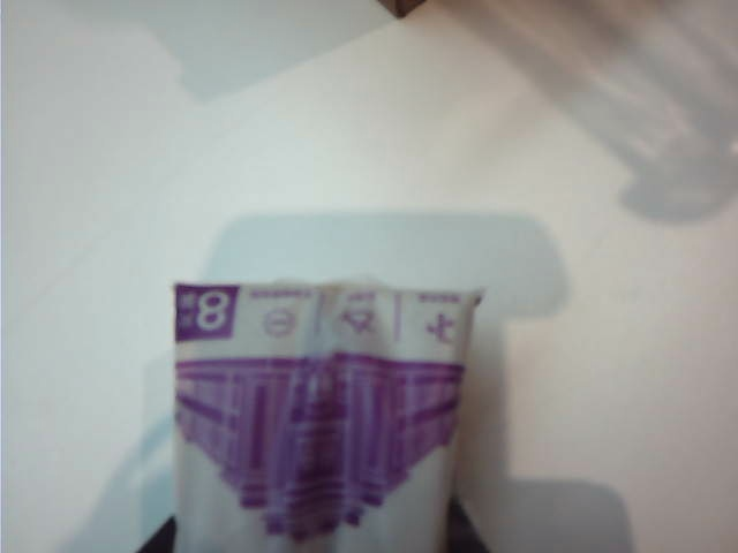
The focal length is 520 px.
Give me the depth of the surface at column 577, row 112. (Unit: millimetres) 135 millimetres
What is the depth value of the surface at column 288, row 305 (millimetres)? 83 millimetres
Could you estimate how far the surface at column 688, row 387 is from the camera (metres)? 0.116 metres
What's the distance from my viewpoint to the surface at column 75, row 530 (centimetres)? 10.9 centimetres
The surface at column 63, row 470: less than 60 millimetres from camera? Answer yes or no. No
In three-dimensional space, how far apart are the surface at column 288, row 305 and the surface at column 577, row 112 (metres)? 0.096 metres
